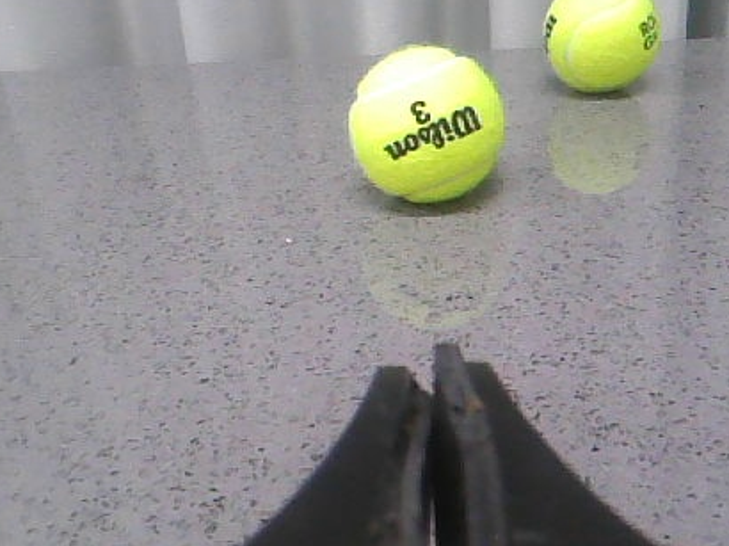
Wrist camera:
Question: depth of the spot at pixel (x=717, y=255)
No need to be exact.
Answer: Roughly 32 cm.

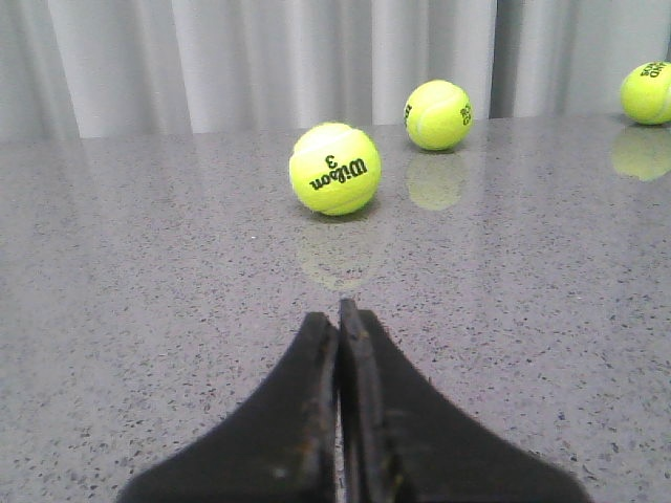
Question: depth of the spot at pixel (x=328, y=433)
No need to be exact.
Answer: Roughly 8 cm.

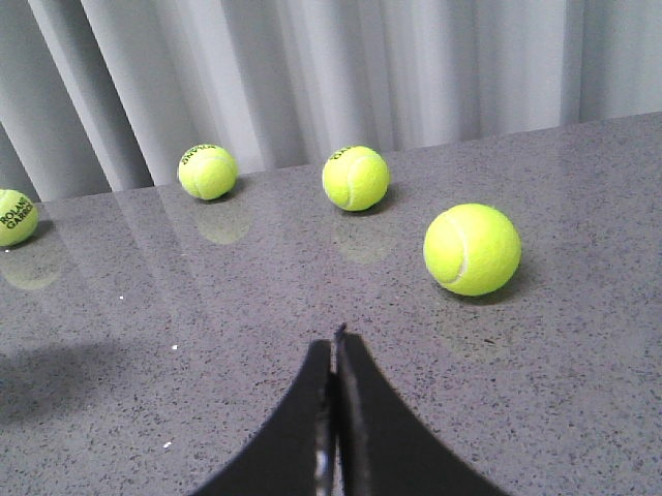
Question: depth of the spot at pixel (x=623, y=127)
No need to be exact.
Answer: Roughly 58 cm.

